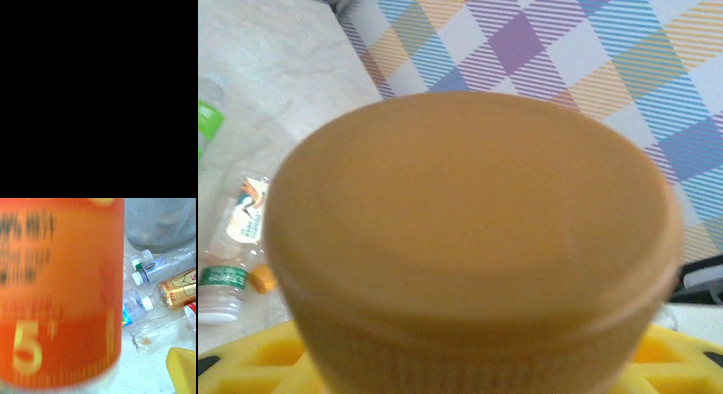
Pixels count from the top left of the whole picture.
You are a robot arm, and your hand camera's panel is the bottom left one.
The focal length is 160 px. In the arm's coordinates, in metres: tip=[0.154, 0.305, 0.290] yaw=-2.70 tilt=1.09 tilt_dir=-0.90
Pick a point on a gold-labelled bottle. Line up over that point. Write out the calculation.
Gold-labelled bottle: at (185, 289)
Spot straight below the gripper: (85, 357)
Gap right in the image ≈ 0.115 m
Gap up in the image ≈ 0.154 m
Image right, in the arm's axes = (cos(yaw), sin(yaw)) = (cos(-2.70), sin(-2.70)) = (-0.904, -0.427)
Image up, in the arm's axes = (-sin(yaw), cos(yaw)) = (0.427, -0.904)
Move = gap right * image right + gap up * image up = 0.115 * (-0.904, -0.427) + 0.154 * (0.427, -0.904) = (-0.038, -0.188) m
Goal = tip + move = (0.154, 0.305) + (-0.038, -0.188) = (0.116, 0.117) m
Distance to move = sqrt((-0.038)^2 + (-0.188)^2) = 0.192 m
Lined up before moving (within 0.02 m)? 0.192 >= 0.02, so no
